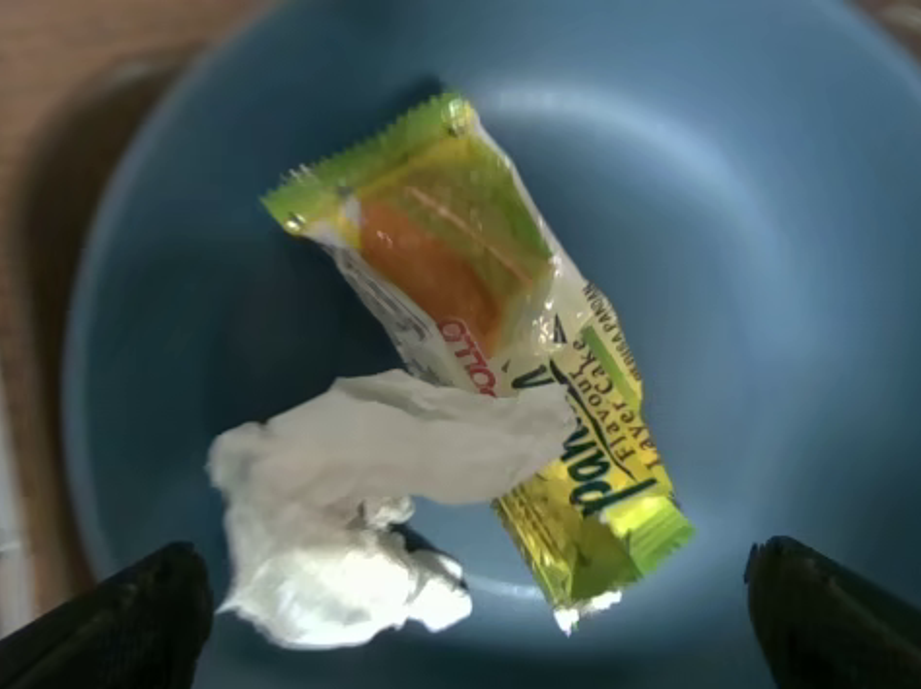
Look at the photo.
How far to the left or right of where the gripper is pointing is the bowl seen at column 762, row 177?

right: 7.4 cm

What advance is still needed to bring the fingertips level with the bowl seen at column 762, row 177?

9.3 cm

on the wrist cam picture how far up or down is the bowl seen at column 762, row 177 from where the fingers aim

up: 4.1 cm

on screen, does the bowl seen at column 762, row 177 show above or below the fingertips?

above

